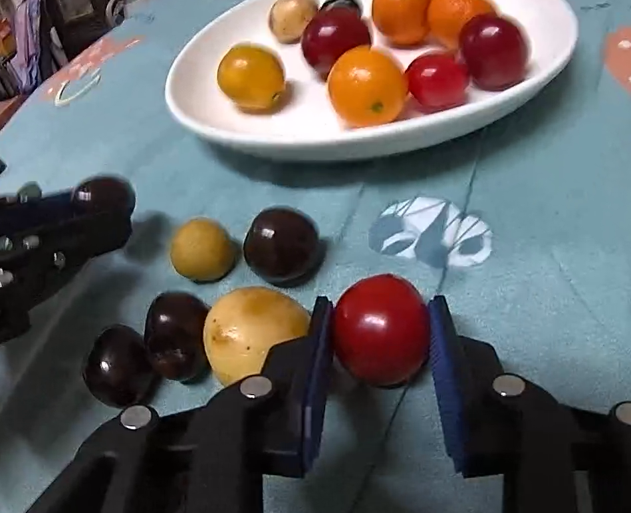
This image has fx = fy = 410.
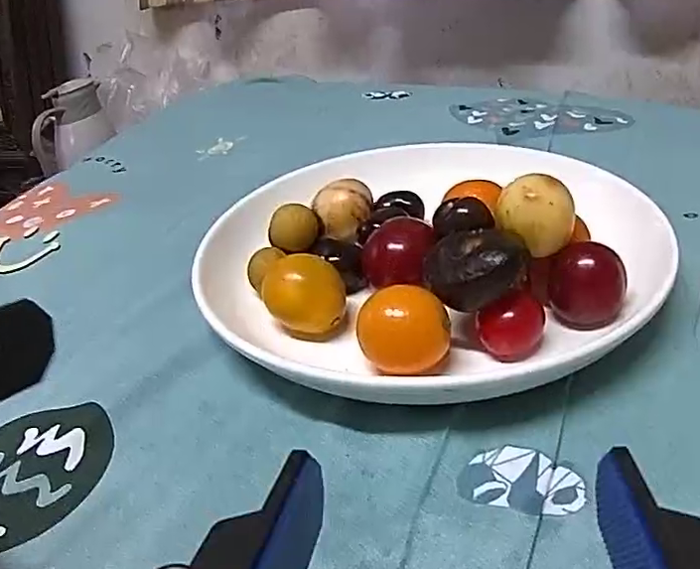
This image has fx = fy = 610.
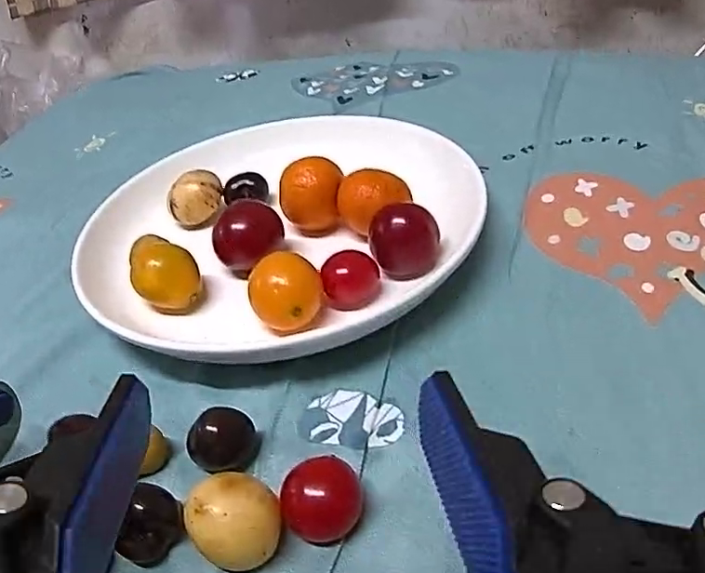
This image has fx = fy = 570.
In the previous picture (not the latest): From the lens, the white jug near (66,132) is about 998 mm away.
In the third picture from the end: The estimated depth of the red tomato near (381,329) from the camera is 110 mm.
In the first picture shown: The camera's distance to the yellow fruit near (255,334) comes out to 114 mm.
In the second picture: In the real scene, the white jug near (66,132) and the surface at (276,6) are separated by 510 mm, point to point.
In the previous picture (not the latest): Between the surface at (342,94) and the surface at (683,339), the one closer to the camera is the surface at (683,339).
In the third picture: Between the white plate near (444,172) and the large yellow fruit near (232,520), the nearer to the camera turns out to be the large yellow fruit.
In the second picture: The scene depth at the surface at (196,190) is 485 mm.
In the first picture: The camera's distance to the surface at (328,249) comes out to 160 mm.
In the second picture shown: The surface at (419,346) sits 247 mm from the camera.
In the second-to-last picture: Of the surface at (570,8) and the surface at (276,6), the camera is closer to the surface at (570,8).
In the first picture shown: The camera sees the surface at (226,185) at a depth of 202 mm.
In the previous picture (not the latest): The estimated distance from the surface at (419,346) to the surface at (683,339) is 129 mm.
